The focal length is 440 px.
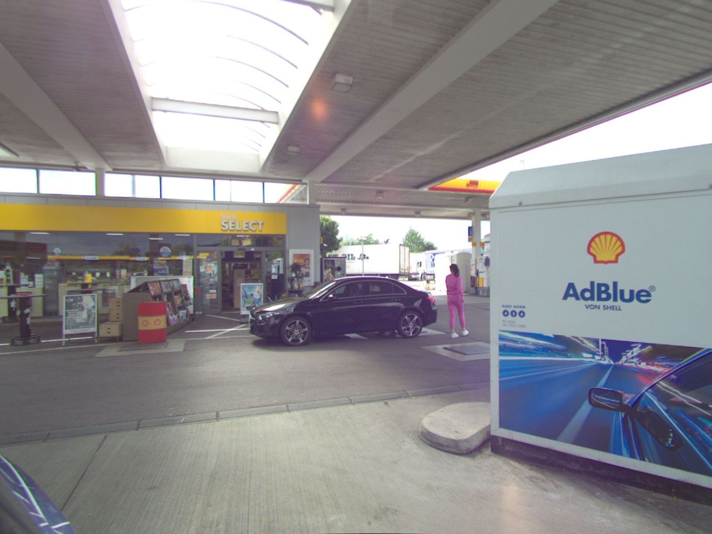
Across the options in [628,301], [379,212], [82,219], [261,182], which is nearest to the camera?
[628,301]

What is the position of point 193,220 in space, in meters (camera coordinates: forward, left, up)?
(16.00, 5.72, 1.59)

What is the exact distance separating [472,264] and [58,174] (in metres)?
20.1

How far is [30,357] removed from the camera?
9047 mm

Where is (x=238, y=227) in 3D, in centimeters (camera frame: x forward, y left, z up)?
(1646, 428, 140)

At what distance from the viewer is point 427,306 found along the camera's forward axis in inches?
423

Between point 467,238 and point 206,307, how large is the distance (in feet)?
50.8

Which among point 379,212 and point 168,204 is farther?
point 379,212

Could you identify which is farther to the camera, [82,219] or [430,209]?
[430,209]

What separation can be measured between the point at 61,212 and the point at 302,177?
7958 millimetres

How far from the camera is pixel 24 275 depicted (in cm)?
1811

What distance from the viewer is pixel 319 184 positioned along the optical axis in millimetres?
17895

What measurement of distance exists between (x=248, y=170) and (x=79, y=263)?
12721 mm

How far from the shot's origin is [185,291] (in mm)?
14088

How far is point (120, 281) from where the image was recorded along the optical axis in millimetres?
18606

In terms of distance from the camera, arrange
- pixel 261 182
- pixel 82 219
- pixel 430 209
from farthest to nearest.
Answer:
pixel 430 209, pixel 261 182, pixel 82 219

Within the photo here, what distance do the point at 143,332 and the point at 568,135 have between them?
951cm

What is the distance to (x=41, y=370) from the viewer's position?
7.61 meters

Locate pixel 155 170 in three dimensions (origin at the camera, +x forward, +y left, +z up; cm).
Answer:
(1584, 699, 329)

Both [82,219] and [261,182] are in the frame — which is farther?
[261,182]

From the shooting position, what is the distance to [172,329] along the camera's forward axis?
1179 centimetres

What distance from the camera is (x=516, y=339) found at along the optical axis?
385 inches

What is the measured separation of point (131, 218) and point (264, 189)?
469cm
